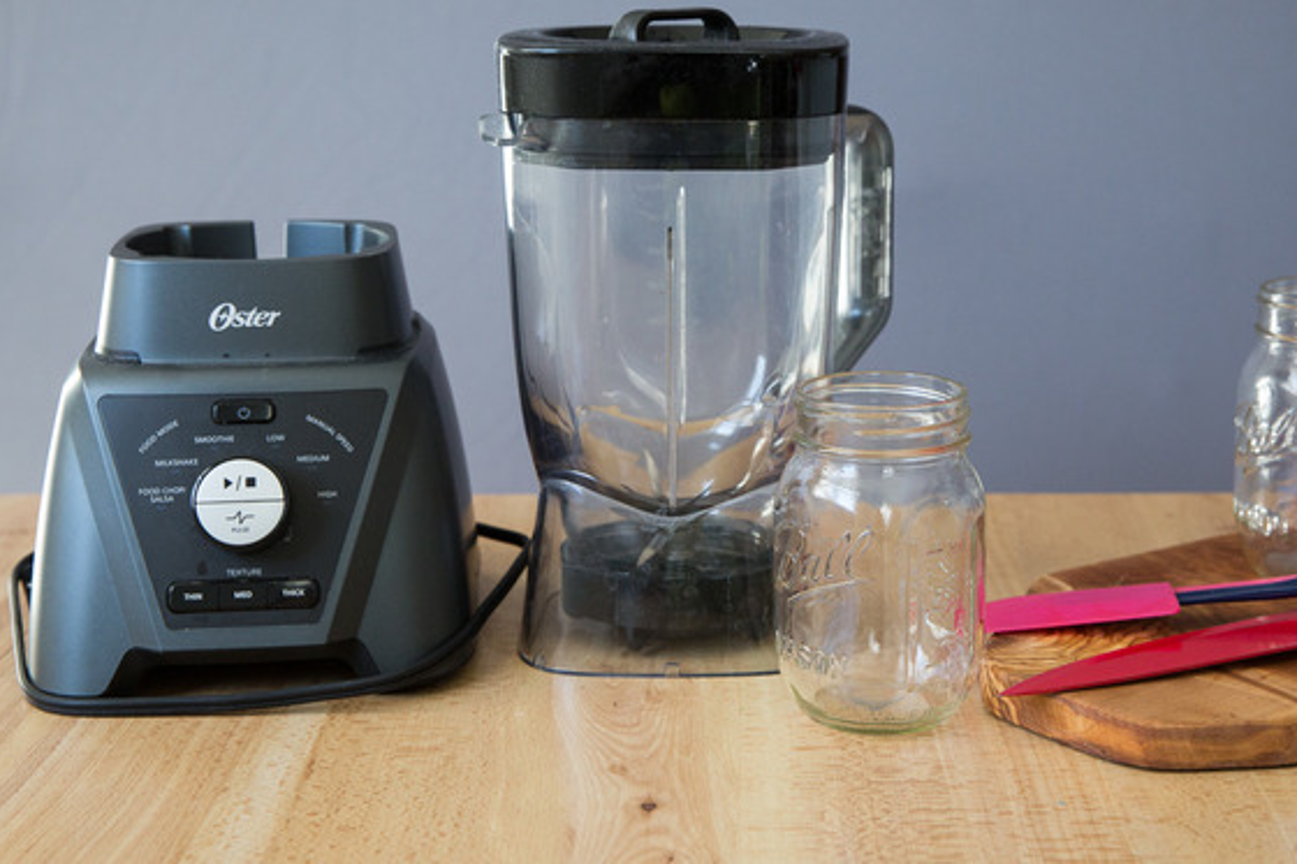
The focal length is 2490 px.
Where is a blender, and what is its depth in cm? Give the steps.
Location: (677, 316)
Endpoints: (640, 672), (705, 10)
Span in the image = sqrt((705 - 640)^2 + (672 - 10)^2) = 665 px
True span ≈ 27.5 cm
Depth = focal length * true span / span in the image = 2490 * 27.5 / 665 = 103.0 cm
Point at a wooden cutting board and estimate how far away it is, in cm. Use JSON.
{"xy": [1214, 693], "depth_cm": 95.8}
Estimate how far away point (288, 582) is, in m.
0.97
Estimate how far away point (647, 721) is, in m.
0.98
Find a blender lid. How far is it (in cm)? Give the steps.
Location: (672, 68)
Endpoints: (501, 68), (844, 72)
Span in the image = sqrt((844 - 501)^2 + (72 - 68)^2) = 343 px
True span ≈ 13.4 cm
Depth = focal length * true span / span in the image = 2490 * 13.4 / 343 = 97.3 cm
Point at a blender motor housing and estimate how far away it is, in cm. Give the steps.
Location: (253, 466)
Endpoints: (128, 689), (360, 225)
Span in the image = sqrt((360 - 128)^2 + (689 - 225)^2) = 519 px
True span ≈ 20.2 cm
Depth = focal length * true span / span in the image = 2490 * 20.2 / 519 = 96.9 cm
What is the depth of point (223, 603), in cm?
97.0
